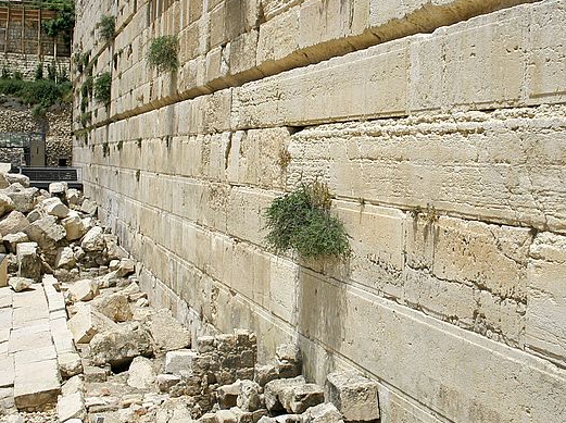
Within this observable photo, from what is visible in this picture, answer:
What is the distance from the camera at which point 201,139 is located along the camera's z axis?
26.5 feet

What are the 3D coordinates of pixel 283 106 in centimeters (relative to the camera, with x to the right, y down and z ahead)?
(0, -82, 573)

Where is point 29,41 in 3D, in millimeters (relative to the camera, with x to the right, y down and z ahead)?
(-15087, -10181, 45622)

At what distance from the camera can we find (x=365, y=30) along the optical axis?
444cm

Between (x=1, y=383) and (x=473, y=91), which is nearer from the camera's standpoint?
(x=473, y=91)

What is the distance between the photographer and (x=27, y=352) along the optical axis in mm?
7950

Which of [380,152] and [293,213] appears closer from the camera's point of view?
[380,152]

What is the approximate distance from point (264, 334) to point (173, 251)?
352 centimetres

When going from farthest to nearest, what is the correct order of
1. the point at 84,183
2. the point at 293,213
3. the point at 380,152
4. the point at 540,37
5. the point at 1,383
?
the point at 84,183 > the point at 1,383 > the point at 293,213 > the point at 380,152 > the point at 540,37

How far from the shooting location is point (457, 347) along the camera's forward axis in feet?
11.6

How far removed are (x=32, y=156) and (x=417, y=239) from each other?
2929cm

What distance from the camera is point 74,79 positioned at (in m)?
22.8

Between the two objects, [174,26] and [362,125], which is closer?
[362,125]

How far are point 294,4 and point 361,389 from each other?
2.86 m

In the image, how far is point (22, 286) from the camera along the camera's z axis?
11.1 metres

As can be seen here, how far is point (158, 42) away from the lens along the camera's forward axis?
937 centimetres

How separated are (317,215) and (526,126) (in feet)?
6.80

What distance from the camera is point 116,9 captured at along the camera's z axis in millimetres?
14184

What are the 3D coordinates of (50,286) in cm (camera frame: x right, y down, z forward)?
(-338, 109, 1120)

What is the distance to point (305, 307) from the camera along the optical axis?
17.2 ft

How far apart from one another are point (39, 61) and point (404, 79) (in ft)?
142

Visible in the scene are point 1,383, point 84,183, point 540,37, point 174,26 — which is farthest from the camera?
point 84,183

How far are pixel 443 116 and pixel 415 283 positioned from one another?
3.00 feet
